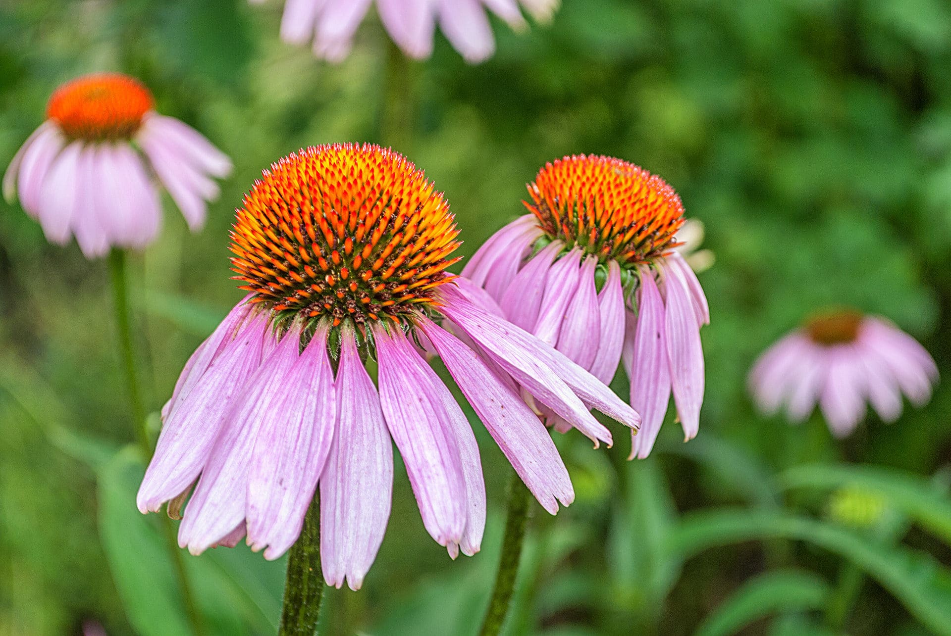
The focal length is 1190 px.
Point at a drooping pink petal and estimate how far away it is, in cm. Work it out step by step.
Position in the image: (355, 476)
Edge pixels: (351, 334), (351, 588)
Apparent size = 588 - 334 = 254 px
Real size ≈ 4.0 cm
Distance = focal length × real size / apparent size = 1190 × 4.0 / 254 = 18.7 cm
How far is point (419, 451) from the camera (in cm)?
19.0
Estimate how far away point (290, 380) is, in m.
0.20
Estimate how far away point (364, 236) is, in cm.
21.2
